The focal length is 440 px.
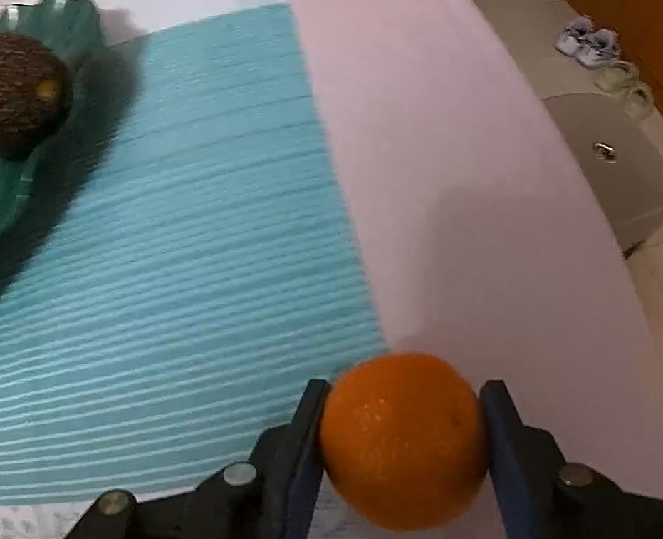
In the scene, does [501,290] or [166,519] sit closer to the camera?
[166,519]

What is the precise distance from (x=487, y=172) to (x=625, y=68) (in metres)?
1.598

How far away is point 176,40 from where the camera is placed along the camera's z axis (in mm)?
204

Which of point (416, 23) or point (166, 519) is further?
point (416, 23)

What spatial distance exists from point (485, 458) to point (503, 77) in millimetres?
178

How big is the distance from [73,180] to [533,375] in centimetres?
19.9

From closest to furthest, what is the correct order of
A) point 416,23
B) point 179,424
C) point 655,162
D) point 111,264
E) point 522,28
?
point 179,424 → point 111,264 → point 416,23 → point 655,162 → point 522,28

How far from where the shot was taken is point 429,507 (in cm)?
8.4

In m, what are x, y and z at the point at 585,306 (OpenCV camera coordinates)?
(0.092, 0.014, 0.139)

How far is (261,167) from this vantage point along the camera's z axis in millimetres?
165

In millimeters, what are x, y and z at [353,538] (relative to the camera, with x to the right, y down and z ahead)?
(4, 79, 111)

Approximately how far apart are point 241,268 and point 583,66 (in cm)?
163.3

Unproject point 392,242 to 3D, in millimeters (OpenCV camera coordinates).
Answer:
(21, -9, 151)

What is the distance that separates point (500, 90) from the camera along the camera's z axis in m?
0.184

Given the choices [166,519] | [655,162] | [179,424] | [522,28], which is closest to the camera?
[166,519]

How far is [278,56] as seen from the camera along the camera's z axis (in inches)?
7.64

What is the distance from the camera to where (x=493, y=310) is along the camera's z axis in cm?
14.0

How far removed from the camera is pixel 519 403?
0.126m

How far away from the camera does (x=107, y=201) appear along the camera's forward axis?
6.36 inches

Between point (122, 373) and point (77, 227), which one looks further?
point (77, 227)

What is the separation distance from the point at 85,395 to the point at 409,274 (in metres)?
0.122

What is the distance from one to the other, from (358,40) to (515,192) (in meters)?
0.112

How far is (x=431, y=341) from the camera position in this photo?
5.35 inches
